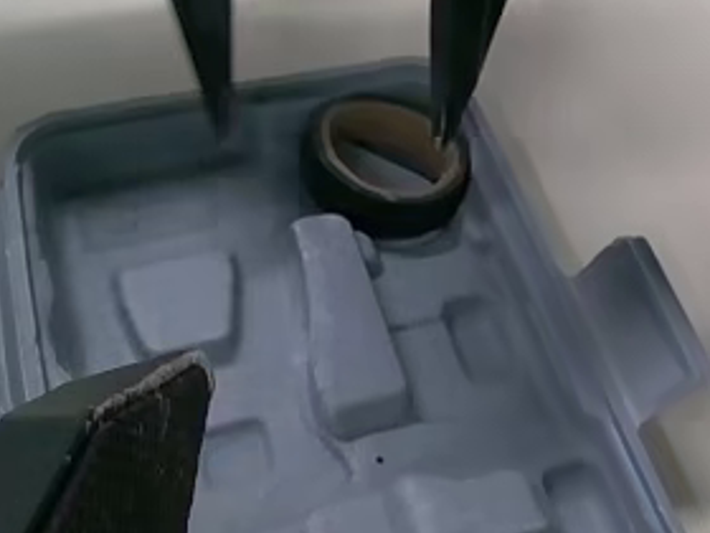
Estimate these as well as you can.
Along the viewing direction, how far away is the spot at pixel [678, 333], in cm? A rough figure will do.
21cm
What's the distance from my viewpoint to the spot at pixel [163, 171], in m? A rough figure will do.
0.26m
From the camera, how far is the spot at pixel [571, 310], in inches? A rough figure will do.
9in
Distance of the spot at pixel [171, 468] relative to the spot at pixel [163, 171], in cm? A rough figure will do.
18cm
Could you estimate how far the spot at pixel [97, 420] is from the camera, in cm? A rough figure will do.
8cm
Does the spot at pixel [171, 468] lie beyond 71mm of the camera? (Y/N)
Y
